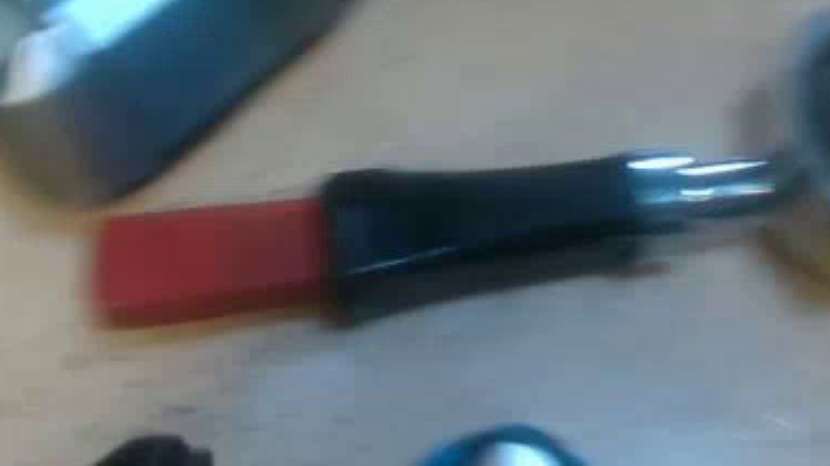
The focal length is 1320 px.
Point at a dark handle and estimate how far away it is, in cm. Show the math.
Location: (417, 237)
Endpoints: (332, 250), (630, 191)
Size in pixels = sqrt((630 - 332)^2 + (250 - 191)^2) = 304 px
Actual size ≈ 6.7 cm
Distance = focal length * actual size / size in pixels = 1320 * 6.7 / 304 = 29.1 cm
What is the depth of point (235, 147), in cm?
32.0
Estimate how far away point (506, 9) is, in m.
0.341
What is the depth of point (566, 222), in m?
0.293
